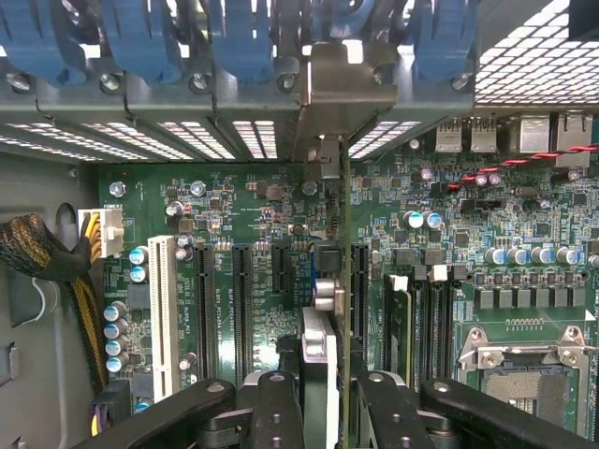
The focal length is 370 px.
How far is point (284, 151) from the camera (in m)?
0.159
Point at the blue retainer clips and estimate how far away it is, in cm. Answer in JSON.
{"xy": [159, 41], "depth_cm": 7.2}
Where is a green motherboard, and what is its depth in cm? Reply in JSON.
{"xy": [254, 202], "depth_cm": 19.5}
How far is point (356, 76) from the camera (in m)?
0.084
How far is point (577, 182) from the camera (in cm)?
20.2
